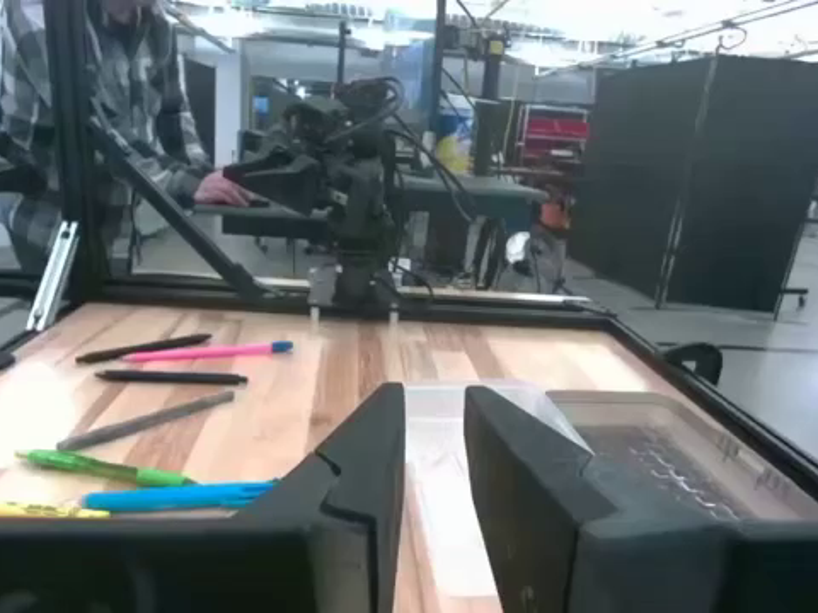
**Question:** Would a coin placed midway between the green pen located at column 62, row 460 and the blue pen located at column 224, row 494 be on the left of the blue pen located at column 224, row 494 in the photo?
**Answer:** Yes.

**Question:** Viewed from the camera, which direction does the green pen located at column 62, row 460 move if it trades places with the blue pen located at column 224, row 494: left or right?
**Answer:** Right.

